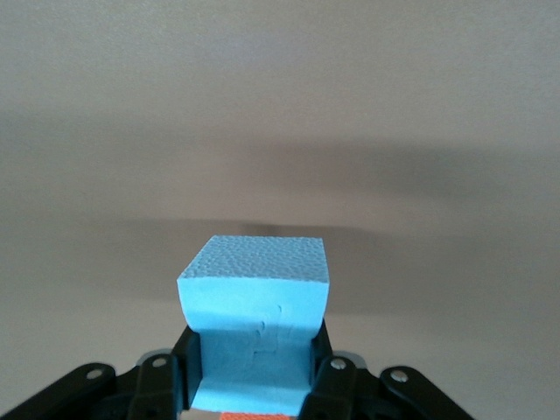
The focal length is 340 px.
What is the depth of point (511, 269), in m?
0.24
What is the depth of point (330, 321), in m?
0.25
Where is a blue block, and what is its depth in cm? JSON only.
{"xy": [254, 292], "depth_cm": 13.2}
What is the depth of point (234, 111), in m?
0.20
